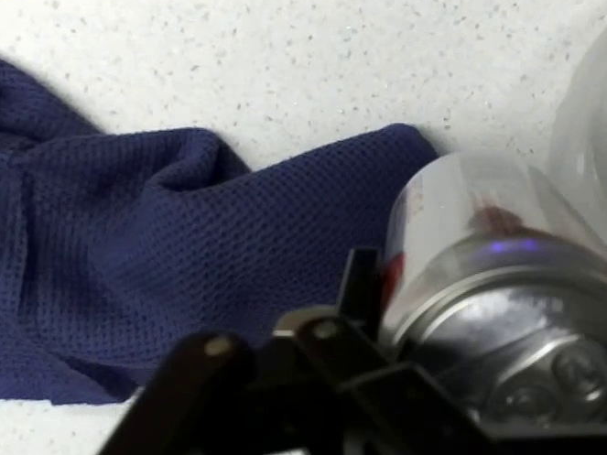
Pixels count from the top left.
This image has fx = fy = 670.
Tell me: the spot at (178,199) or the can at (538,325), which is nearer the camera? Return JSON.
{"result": "can at (538,325)"}

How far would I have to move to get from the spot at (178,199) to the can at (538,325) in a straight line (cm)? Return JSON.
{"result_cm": 22.1}

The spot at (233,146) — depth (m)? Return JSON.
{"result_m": 0.355}

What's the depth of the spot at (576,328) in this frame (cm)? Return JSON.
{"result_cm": 12.3}

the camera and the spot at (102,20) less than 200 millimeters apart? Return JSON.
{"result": false}

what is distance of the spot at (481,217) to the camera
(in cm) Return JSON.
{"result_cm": 14.7}

